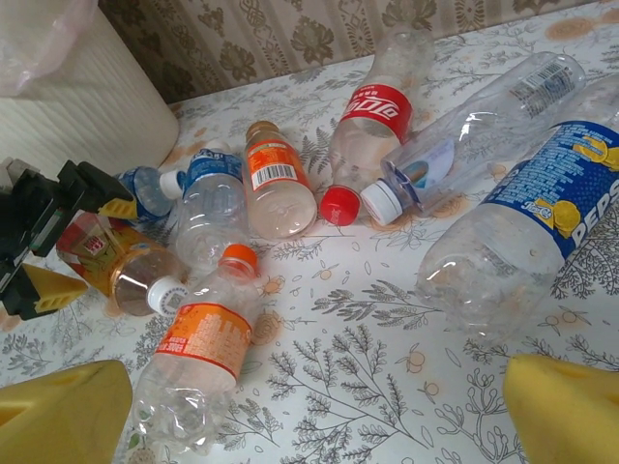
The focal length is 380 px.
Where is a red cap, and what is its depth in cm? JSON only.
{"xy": [340, 203], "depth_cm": 28.9}
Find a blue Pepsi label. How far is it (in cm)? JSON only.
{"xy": [566, 188], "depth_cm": 20.3}
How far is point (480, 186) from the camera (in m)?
0.298
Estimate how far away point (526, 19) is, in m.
0.408
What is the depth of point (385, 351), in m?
0.247
